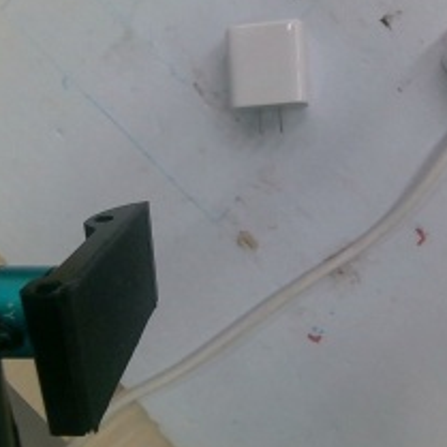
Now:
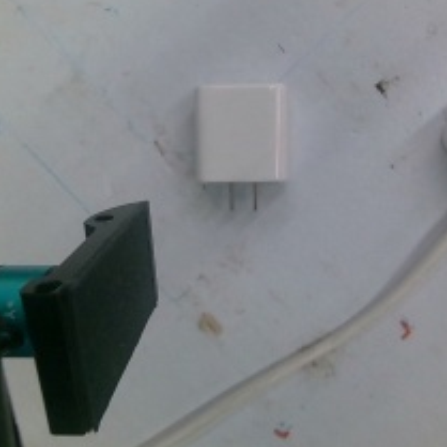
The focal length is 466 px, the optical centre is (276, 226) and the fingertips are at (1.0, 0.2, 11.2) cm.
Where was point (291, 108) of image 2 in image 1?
[308, 42]
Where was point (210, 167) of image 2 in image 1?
[241, 98]
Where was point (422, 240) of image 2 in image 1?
[431, 153]
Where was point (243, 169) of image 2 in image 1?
[270, 97]
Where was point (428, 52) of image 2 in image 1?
out of view
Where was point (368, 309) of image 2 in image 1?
[386, 218]
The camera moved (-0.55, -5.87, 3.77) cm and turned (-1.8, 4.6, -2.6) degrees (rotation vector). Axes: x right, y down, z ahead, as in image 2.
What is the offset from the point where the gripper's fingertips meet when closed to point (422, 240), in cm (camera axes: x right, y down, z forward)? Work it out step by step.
Same point in image 1: (431, 153)
Lens distortion: small
Corrected for the turn = (431, 153) rotated by (1.8, -4.6, 2.6) degrees = (395, 146)
Shift in y = 146 − 240 = -94 px
Pixels from centre = 146 − 226 = -80 px
Depth = (focal length × move down − pixels from centre × move ahead) / shift = (466 × (-5.87) − (-80) × 3.77) / (-94) = (-2735.42 − (-301.6)) / (-94) = -2433.82 / (-94) = 25.9 cm
Right of the camera = (x − centre x) × depth / focal length = (422 − 276) × 25.9 / 466 = 8.1 cm
Down from the camera = (y − centre y) × depth / focal length = (240 − 226) × 25.9 / 466 = 0.8 cm
From the fingertips = (right, down, depth) − fingertips = (8.1, 0.8, 25.9) − (1.0, 0.2, 11.2) = (7.1, 0.6, 14.7) cm
Between the fingers? no
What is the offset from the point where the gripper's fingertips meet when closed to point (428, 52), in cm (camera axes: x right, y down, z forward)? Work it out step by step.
Same point in image 1: out of view, so can't triangulate
Estimated depth ≈ 24.7 cm
Right of the camera = (x − centre x) × depth / focal length = (428 − 276) × 24.7 / 466 = 8.1 cm
Down from the camera = (y − centre y) × depth / focal length = (52 − 226) × 24.7 / 466 = -9.2 cm
From the fingertips = (right, down, depth) − fingertips = (8.1, -9.2, 24.7) − (1.0, 0.2, 11.2) = (7.1, -9.4, 13.5) cm
Between the fingers? no
